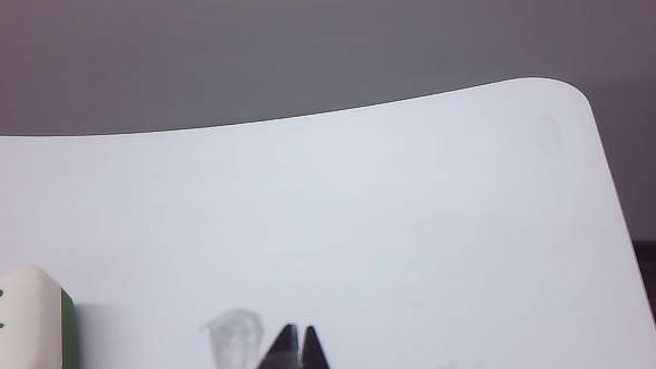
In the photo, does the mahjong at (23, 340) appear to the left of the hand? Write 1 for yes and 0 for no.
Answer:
1
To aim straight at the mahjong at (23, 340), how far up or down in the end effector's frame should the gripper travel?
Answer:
Down: 0.175 meters
